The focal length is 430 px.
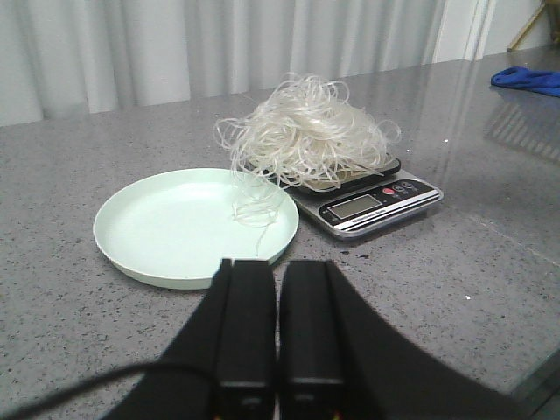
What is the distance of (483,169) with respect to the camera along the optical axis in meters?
0.558

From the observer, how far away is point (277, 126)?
0.423 meters

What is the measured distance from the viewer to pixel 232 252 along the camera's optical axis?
37.8 cm

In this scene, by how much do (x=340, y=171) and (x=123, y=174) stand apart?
0.255 meters

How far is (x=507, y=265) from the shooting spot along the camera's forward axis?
0.384m

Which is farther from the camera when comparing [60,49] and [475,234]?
[60,49]

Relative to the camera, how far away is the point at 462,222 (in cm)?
44.2

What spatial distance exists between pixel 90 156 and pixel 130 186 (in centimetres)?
14.6

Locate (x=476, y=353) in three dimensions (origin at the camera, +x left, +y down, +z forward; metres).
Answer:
(-0.134, 0.112, 0.296)

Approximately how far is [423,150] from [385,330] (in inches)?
22.09

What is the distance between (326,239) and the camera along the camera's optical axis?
0.406 meters

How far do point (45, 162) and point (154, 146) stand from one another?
13.0 cm

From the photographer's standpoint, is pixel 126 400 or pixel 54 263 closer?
pixel 126 400

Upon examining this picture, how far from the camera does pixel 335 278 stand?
0.103 meters

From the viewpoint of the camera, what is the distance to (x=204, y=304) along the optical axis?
3.59 inches

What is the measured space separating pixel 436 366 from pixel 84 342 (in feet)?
0.925

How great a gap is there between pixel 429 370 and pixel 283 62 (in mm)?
844

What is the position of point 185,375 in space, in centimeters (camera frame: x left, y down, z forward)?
(1.5, 3.0, 6.9)

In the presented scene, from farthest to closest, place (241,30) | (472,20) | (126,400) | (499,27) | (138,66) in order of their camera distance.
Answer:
1. (499,27)
2. (472,20)
3. (241,30)
4. (138,66)
5. (126,400)

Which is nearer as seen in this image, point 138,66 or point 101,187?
point 101,187

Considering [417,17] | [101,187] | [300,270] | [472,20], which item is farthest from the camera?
[472,20]

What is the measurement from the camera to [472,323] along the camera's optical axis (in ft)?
1.053

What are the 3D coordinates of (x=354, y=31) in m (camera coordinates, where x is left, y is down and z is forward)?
(-0.156, -0.336, 0.908)
